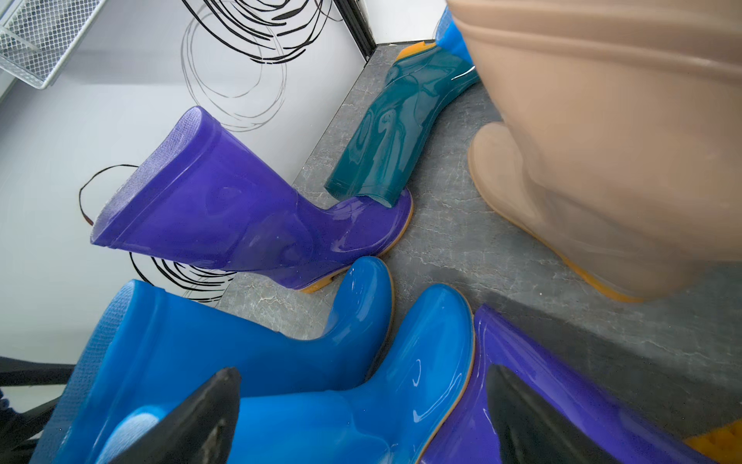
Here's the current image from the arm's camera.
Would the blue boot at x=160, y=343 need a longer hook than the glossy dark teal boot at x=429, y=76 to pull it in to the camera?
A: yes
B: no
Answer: B
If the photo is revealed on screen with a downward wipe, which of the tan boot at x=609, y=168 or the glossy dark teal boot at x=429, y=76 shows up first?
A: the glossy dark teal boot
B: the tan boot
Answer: A
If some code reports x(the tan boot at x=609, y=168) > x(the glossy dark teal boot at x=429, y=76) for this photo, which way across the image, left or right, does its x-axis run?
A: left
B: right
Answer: B
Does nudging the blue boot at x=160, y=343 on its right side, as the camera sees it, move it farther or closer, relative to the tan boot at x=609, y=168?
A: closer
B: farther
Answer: B
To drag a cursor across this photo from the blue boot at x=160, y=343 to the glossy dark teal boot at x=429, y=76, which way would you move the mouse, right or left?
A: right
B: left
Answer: A
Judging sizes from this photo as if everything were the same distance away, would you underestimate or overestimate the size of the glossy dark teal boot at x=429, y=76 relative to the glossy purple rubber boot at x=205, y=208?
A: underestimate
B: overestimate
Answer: A
